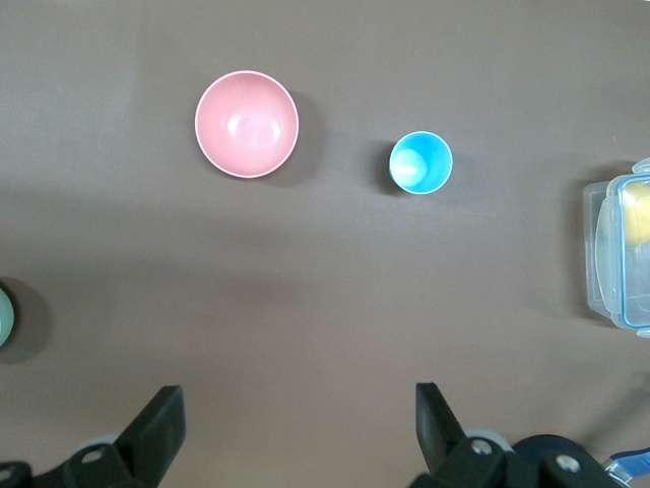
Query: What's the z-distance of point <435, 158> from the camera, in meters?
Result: 0.526 m.
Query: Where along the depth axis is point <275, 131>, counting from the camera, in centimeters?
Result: 54.5 cm.
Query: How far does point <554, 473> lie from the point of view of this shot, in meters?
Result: 0.093 m.
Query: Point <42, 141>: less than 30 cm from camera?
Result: No.
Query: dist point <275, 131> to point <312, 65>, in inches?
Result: 4.1 in.
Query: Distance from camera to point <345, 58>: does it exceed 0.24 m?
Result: Yes.
